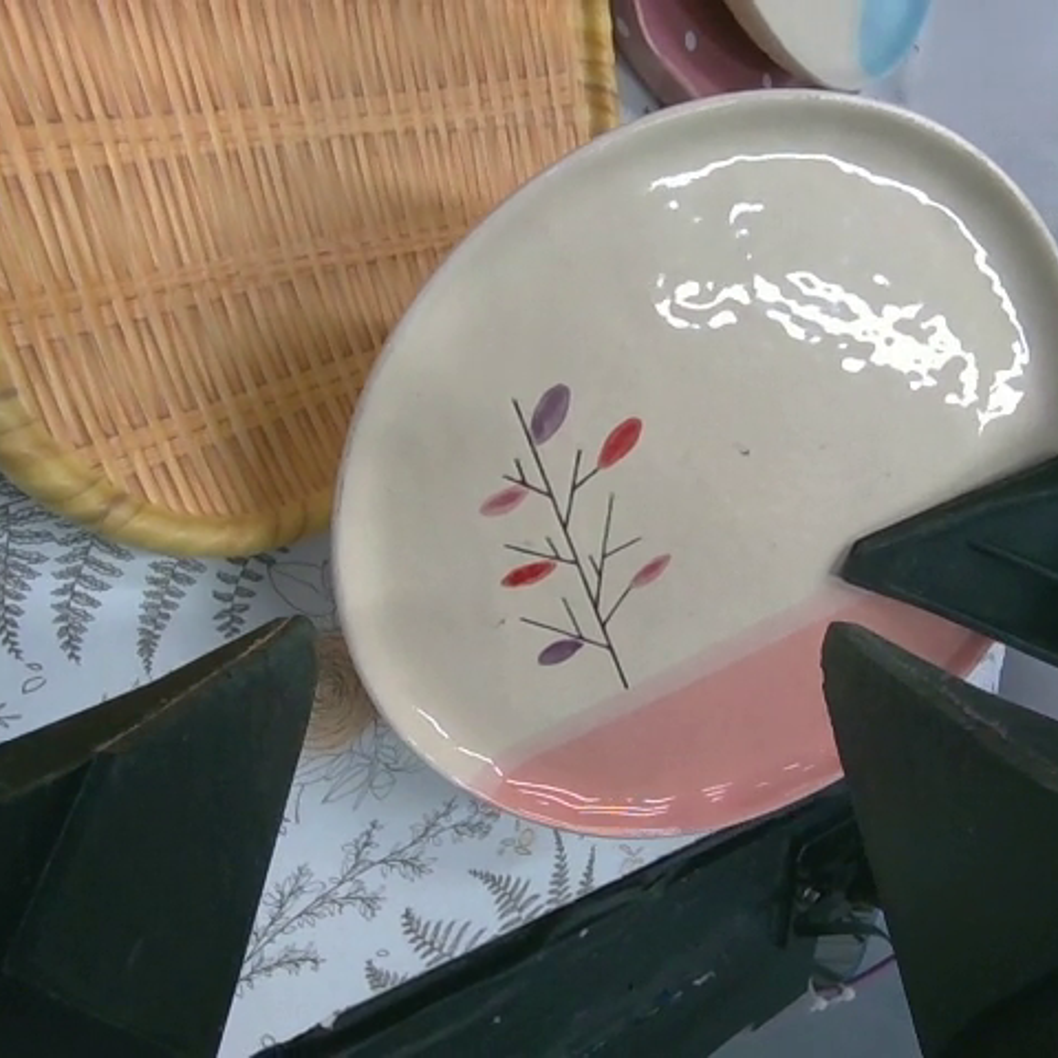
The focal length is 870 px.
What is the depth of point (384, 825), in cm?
28.5
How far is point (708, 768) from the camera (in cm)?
26.1
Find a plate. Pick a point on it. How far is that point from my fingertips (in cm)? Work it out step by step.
Where the fingertips would meet: pixel (567, 641), depth ~ 14.9 cm
Plate: pixel (704, 419), depth ~ 21.1 cm
Forward = object depth - fingertip depth = 21.1 - 14.9 = 6.2 cm
Right of the fingertips ~ 3.3 cm
Down from the fingertips ~ -4.6 cm
Distance = sqrt(forward**2 + right**2 + down**2) = sqrt(6.2**2 + 3.3**2 + (-4.6)**2) = 8.4 cm
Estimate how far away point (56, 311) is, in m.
0.180
